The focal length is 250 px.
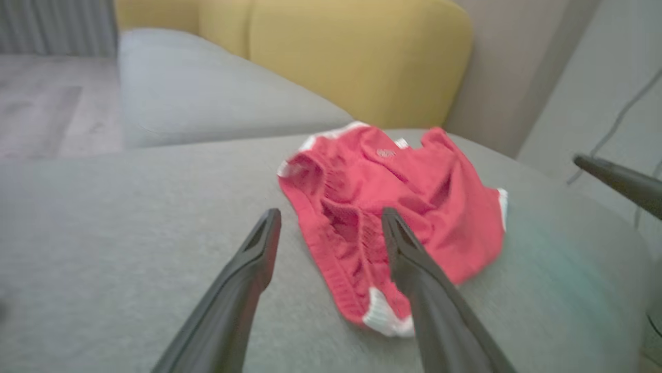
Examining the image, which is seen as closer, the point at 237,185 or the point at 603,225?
the point at 237,185

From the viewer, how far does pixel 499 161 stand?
1.644ft

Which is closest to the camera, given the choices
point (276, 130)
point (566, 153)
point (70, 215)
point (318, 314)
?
point (318, 314)

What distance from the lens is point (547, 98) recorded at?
81.6cm

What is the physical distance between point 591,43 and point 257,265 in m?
1.132

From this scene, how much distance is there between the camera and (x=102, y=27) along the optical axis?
7.910ft

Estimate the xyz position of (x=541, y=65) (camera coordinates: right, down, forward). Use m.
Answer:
(0.572, -0.362, 0.663)

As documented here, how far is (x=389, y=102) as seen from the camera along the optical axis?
0.712 meters

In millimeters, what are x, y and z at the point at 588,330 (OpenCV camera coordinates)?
(220, 114, 204)

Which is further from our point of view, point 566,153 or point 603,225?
point 566,153

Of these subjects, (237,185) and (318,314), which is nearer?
(318,314)

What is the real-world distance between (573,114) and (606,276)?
2.572 ft

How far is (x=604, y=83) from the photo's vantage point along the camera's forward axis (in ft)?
2.310

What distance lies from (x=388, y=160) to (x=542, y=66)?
27.94 inches

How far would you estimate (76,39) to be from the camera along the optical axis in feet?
7.685

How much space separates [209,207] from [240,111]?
40.6cm

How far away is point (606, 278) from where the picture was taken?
262 mm

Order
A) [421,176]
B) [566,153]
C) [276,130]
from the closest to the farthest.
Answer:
[421,176] → [276,130] → [566,153]

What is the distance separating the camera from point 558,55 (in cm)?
69.3

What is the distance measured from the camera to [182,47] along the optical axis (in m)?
1.180

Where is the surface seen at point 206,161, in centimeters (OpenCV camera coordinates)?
(-14.9, -4.3, 29.6)

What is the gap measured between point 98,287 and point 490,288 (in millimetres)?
286

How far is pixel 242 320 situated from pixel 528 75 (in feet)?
2.997
